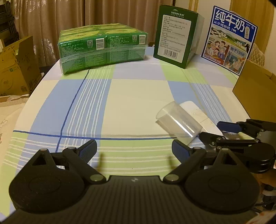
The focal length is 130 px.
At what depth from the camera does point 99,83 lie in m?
0.30

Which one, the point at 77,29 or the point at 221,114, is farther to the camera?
the point at 77,29

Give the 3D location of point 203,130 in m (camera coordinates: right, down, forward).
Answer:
(0.125, 0.039, 0.210)

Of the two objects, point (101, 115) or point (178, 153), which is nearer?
point (178, 153)

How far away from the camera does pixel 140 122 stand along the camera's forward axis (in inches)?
8.99

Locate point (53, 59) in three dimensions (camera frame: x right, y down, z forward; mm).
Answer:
(-958, -584, 1209)

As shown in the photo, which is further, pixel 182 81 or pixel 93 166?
pixel 182 81

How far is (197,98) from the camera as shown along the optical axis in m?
0.29

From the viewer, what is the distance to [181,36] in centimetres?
33.5

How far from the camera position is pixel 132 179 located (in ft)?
0.20

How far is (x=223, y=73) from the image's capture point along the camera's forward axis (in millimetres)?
442

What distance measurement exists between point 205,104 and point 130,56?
10.17 inches

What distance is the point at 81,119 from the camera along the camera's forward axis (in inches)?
8.65

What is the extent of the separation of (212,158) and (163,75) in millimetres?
303

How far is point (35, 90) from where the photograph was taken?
0.858 ft

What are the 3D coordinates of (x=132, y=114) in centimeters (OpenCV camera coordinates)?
(-0.4, 1.0, 23.8)

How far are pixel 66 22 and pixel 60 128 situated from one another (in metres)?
1.33

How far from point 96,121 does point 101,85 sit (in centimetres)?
10.8

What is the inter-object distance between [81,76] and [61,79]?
57 mm

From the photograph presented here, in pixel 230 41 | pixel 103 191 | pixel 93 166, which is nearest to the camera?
pixel 103 191

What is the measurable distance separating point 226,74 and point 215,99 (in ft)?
0.87

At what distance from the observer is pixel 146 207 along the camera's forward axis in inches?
1.62

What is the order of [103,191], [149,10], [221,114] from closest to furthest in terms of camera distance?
1. [103,191]
2. [221,114]
3. [149,10]
